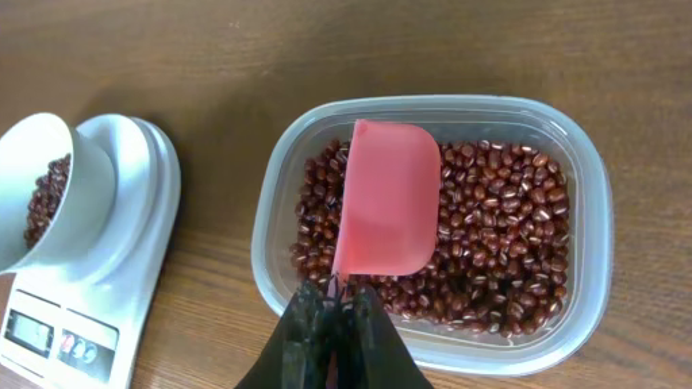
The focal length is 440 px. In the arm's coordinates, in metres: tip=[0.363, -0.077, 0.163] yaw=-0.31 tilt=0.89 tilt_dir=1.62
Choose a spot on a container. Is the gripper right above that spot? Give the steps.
Container: pixel (462, 118)
Spot straight below the gripper: (451, 316)
Offset right in the picture ≈ 0.016 m
Offset up in the picture ≈ 0.088 m
Picture right, in the arm's axes = (cos(yaw), sin(yaw)) = (cos(-0.31), sin(-0.31)) = (0.952, -0.305)
Picture up, in the arm's axes = (-sin(yaw), cos(yaw)) = (0.305, 0.952)
Move = offset right × picture right + offset up × picture up = 0.016 × (0.952, -0.305) + 0.088 × (0.305, 0.952) = (0.042, 0.079) m
Target = tip + move = (0.363, -0.077) + (0.042, 0.079) = (0.405, 0.002) m
Length of the move = √(0.042² + 0.079²) = 0.089 m
Lined up (within 0.02 m)? 0.089 ≥ 0.02, so no
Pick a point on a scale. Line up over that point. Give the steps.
Scale: pixel (79, 303)
Spot straight below the gripper: (451, 316)
Offset right in the picture ≈ -0.291 m
Offset up in the picture ≈ 0.008 m
Picture right, in the arm's axes = (cos(yaw), sin(yaw)) = (cos(-0.31), sin(-0.31)) = (0.952, -0.305)
Picture up, in the arm's axes = (-sin(yaw), cos(yaw)) = (0.305, 0.952)
Move = offset right × picture right + offset up × picture up = -0.291 × (0.952, -0.305) + 0.008 × (0.305, 0.952) = (-0.275, 0.096) m
Target = tip + move = (0.363, -0.077) + (-0.275, 0.096) = (0.088, 0.019) m
Length of the move = √((-0.275)² + 0.096²) = 0.291 m
Lined up before moving (within 0.02 m)? 0.291 ≥ 0.02, so no
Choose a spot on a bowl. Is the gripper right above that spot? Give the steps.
Bowl: pixel (39, 139)
Spot straight below the gripper: (451, 316)
Offset right in the picture ≈ -0.316 m
Offset up in the picture ≈ 0.131 m
Picture right, in the arm's axes = (cos(yaw), sin(yaw)) = (cos(-0.31), sin(-0.31)) = (0.952, -0.305)
Picture up, in the arm's axes = (-sin(yaw), cos(yaw)) = (0.305, 0.952)
Move = offset right × picture right + offset up × picture up = -0.316 × (0.952, -0.305) + 0.131 × (0.305, 0.952) = (-0.261, 0.221) m
Target = tip + move = (0.363, -0.077) + (-0.261, 0.221) = (0.102, 0.144) m
Length of the move = √((-0.261)² + 0.221²) = 0.342 m
Lined up (within 0.02 m)? 0.342 ≥ 0.02, so no
